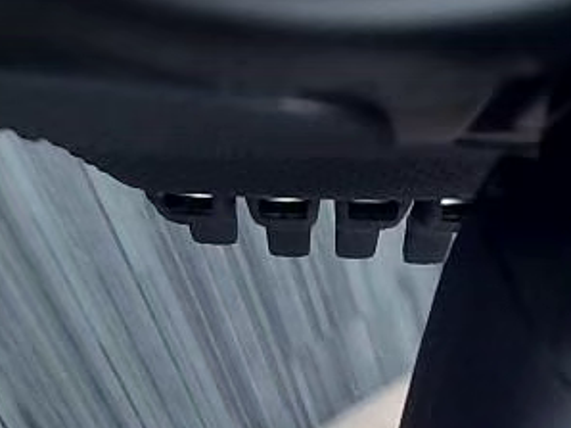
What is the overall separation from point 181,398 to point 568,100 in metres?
0.66

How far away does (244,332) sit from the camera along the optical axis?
0.69 meters

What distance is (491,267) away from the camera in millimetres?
48

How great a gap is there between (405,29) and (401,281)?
2.529 ft

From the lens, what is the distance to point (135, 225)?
2.057 ft

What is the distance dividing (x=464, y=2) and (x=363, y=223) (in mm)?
88

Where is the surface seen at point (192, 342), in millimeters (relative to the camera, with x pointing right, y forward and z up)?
(-108, 658, -148)

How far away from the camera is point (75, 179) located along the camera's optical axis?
1.967 feet

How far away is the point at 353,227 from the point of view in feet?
0.44

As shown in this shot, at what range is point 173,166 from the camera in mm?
82

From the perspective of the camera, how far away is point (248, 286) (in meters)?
0.69

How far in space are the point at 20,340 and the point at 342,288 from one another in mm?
380

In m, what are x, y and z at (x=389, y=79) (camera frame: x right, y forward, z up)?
(0.009, 0.050, 0.011)

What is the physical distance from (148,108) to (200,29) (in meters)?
0.01

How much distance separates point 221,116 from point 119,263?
58.9 centimetres

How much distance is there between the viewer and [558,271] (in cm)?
4.3

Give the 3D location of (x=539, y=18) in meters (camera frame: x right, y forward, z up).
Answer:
(0.019, 0.044, 0.014)

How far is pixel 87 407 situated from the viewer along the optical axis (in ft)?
1.99
